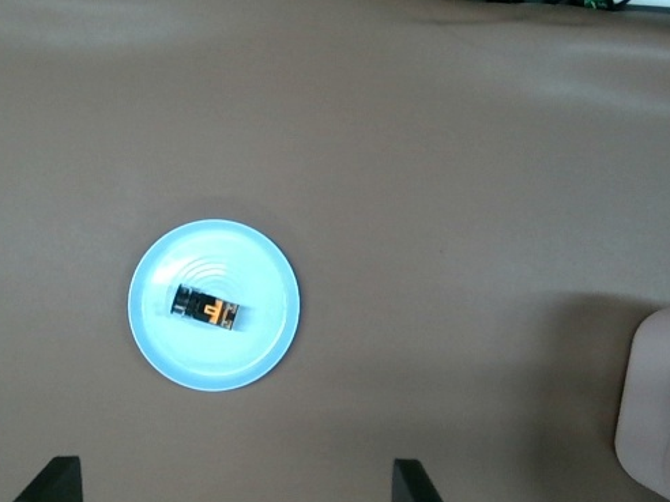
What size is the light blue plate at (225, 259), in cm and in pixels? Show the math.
Physical span ≈ 18.7 cm
Edge pixels: (213, 219), (213, 391)
Span in pixels = 391 - 219 = 172 px
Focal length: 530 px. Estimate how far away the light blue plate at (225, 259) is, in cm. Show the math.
Depth = focal length · physical span / span in pixels = 530 · 18.7 / 172 = 57.6 cm
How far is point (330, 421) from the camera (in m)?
0.584
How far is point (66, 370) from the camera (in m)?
0.590
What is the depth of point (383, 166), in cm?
59.5
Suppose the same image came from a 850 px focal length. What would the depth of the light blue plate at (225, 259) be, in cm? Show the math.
Depth = focal length · physical span / span in pixels = 850 · 18.7 / 172 = 92.4 cm
